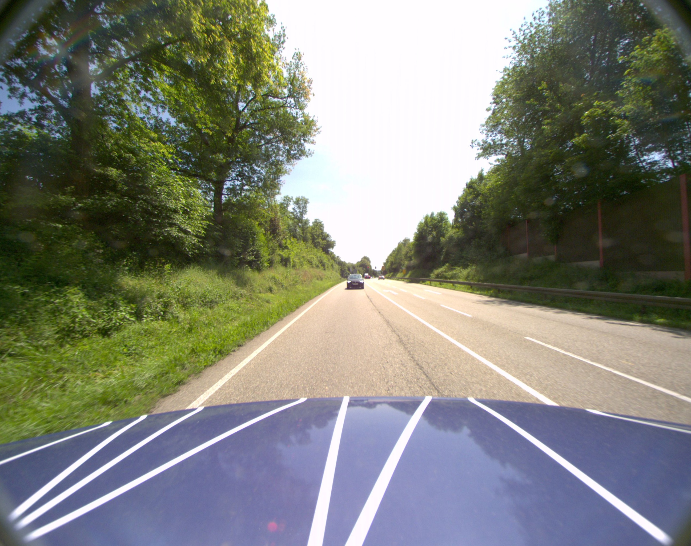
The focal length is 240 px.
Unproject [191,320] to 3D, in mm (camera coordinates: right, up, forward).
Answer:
(-4267, -1228, 6667)

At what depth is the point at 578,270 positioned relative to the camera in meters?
12.8

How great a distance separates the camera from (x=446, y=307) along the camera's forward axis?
10881 millimetres

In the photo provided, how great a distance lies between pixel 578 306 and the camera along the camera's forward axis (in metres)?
9.67

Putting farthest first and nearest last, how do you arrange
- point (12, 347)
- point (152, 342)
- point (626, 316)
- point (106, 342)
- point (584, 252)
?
point (584, 252)
point (626, 316)
point (152, 342)
point (106, 342)
point (12, 347)

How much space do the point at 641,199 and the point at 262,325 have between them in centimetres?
1586

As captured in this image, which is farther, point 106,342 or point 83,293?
point 83,293

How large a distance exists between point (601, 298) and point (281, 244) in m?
25.3

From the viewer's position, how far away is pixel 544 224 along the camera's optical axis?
15995 millimetres

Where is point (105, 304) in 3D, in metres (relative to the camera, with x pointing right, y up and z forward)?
(-5.07, -0.61, 5.09)

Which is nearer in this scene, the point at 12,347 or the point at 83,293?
the point at 12,347

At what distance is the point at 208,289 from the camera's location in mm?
9016

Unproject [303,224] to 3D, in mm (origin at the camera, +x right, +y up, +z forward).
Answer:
(-8632, 10277, 48407)

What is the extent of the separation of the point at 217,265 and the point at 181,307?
6985 mm

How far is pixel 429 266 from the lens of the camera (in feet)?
139

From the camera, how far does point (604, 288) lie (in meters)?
11.0

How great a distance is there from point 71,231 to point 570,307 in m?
17.2

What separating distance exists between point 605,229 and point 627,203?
1625 mm

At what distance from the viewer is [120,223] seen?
8328 millimetres

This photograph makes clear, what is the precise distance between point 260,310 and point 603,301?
13.3 metres

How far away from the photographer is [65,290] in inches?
219

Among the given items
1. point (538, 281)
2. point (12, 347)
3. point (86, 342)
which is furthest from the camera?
point (538, 281)

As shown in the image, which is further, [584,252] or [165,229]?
[584,252]
